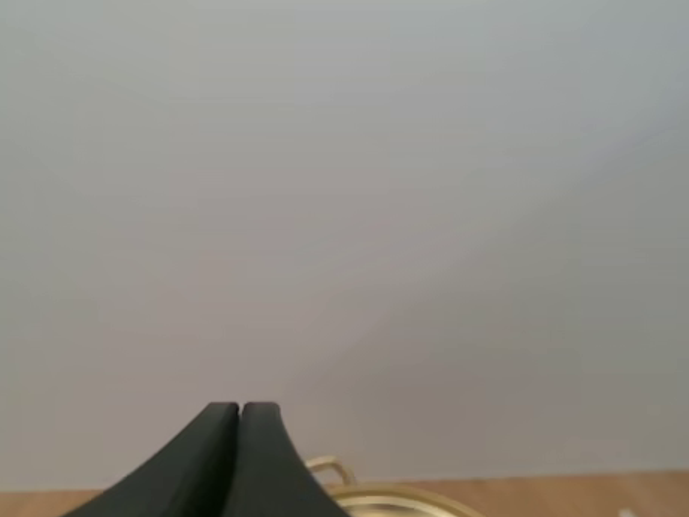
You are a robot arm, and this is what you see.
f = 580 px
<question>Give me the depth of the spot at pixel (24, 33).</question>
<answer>43.3 centimeters</answer>
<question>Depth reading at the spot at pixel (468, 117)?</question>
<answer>48.3 centimeters</answer>
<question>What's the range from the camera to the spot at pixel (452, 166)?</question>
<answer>49.0 centimeters</answer>
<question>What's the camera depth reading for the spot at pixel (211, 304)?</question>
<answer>49.0 centimeters</answer>
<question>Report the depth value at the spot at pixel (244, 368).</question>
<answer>50.4 centimeters</answer>
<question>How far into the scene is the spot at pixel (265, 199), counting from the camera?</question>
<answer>47.8 centimeters</answer>
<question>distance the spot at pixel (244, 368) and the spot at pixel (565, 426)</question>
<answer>30.3 centimeters</answer>
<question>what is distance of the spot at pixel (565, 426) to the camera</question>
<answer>54.8 centimeters</answer>
